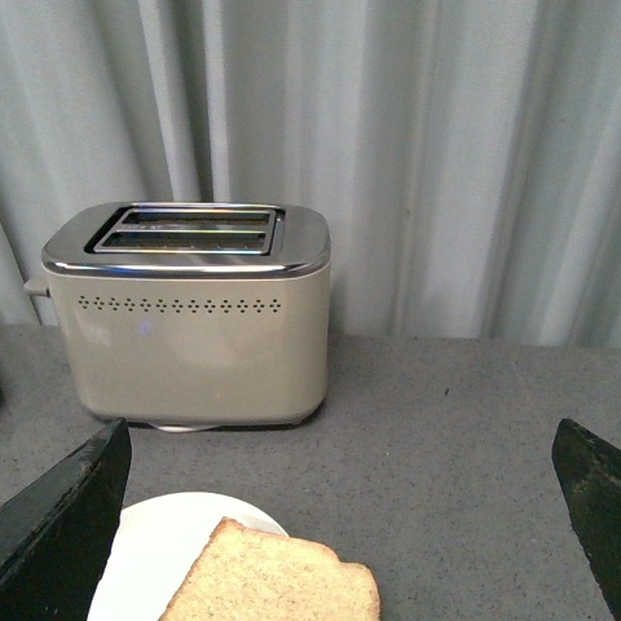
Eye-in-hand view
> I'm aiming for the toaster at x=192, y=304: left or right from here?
left
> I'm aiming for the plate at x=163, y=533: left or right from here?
left
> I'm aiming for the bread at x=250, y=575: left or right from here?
left
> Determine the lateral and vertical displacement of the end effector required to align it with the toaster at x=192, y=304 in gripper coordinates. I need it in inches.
left by 3.5, down by 5.2
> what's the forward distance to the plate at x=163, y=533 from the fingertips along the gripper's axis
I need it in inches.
7.4
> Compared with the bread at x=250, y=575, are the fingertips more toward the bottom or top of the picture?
top
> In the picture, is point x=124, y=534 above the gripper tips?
no
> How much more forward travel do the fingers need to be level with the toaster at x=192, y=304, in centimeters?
29.4
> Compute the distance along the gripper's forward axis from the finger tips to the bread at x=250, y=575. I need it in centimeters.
13.9
